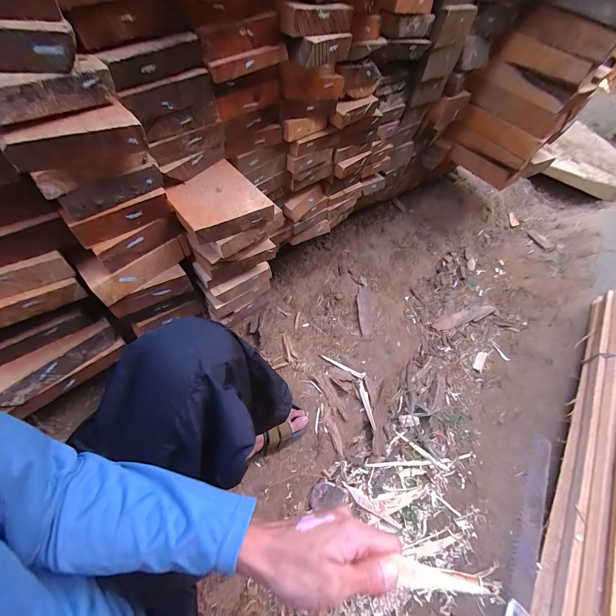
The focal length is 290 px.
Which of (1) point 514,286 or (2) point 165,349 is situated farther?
(1) point 514,286

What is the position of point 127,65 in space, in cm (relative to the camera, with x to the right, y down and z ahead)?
(-19.6, -26.3, 31.6)

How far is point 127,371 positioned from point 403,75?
0.801 metres

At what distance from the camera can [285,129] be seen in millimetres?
523

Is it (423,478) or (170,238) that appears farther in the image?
(423,478)

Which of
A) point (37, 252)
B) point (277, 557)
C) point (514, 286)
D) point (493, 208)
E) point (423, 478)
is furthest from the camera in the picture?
point (493, 208)

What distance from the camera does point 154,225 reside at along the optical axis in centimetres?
41.7

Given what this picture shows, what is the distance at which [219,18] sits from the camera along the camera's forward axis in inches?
13.99

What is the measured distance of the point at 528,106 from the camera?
87.6 cm

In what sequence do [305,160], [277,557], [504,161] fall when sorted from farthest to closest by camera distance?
[504,161]
[305,160]
[277,557]

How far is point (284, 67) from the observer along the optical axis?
1.423 feet

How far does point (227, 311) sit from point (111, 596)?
1.301ft

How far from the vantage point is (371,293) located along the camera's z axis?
3.354ft

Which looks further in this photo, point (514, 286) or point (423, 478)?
point (514, 286)

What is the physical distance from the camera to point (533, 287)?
1137 mm

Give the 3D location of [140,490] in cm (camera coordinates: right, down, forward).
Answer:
(-17.1, 18.7, 29.7)

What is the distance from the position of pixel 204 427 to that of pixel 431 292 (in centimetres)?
100.6

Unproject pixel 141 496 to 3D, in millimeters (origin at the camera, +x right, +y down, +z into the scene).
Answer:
(-168, 189, 293)

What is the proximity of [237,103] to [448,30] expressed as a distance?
521 mm

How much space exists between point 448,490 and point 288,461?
42.9 centimetres

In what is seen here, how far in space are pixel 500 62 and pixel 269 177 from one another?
855mm

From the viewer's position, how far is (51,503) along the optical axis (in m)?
0.266

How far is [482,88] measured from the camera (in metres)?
0.924
